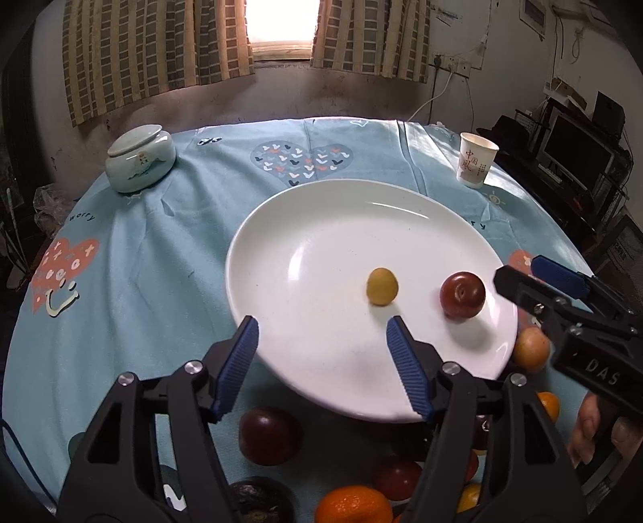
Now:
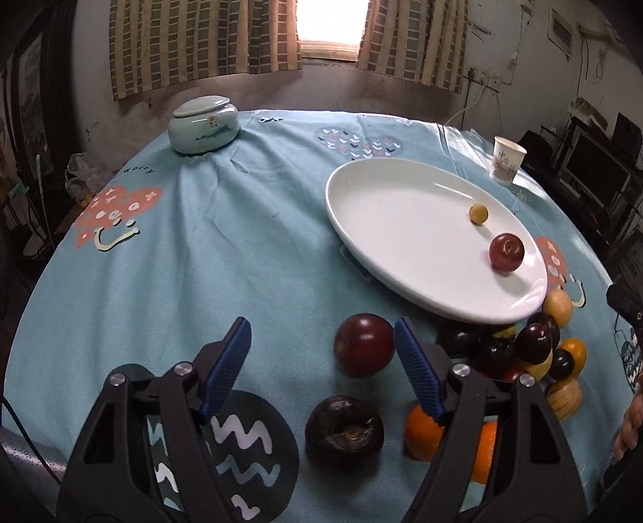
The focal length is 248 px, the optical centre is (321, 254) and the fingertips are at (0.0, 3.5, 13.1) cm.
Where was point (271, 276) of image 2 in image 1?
[186, 350]
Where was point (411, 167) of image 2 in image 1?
[350, 189]
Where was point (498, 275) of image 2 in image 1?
[451, 323]
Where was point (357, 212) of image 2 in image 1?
[272, 266]
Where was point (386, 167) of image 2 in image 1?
[317, 195]
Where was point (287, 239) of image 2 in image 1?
[200, 305]
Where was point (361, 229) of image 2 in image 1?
[276, 290]
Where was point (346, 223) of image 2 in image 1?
[257, 285]
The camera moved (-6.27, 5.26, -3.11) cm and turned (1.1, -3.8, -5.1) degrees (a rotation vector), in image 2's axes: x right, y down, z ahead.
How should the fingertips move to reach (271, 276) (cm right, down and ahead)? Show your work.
In image 1: (186, 350)
Lens distortion: too large to triangulate
Depth ~ 20.1 cm
Right of the camera = (x - centre x) * depth / focal length = (271 - 321) * 20.1 / 248 = -4.1 cm
Down from the camera = (y - centre y) * depth / focal length = (276 - 254) * 20.1 / 248 = 1.8 cm
Offset = (right, down, depth) - fingertips = (-4.1, 1.8, 20.1) - (0.0, 3.5, 13.1) = (-4.1, -1.7, 7.0) cm
Would the fingertips close on that exact spot? no
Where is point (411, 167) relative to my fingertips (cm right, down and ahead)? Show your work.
In image 1: (350, 189)
Lens distortion: too large to triangulate
Depth ~ 31.0 cm
Right of the camera ~ 12.4 cm
Down from the camera ~ -12.0 cm
Offset = (right, down, depth) - fingertips = (12.4, -12.0, 31.0) - (0.0, 3.5, 13.1) = (12.4, -15.5, 17.9) cm
Would the fingertips close on that exact spot? no
